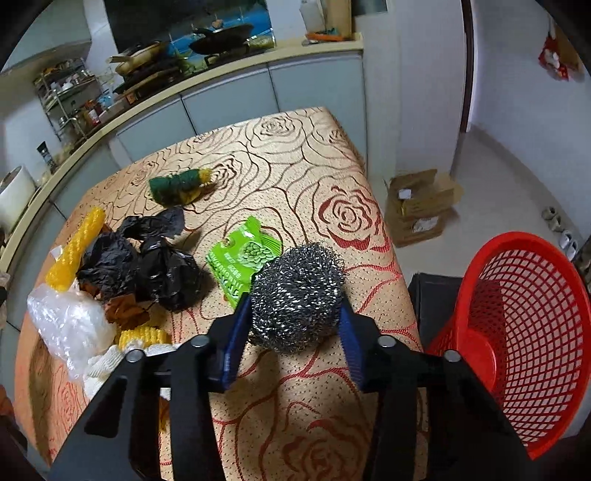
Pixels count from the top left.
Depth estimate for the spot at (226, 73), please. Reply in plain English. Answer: Somewhere near 26.0 inches.
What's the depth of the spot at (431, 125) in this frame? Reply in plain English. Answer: Around 25.8 inches.
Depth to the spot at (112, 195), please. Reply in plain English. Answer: I'd say 13.0 inches.
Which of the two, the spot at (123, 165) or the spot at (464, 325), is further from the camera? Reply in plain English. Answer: The spot at (123, 165) is more distant.
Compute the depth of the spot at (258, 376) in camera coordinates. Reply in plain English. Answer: I'd estimate 4.6 inches.
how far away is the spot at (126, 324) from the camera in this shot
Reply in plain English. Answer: The depth is 5.0 inches.
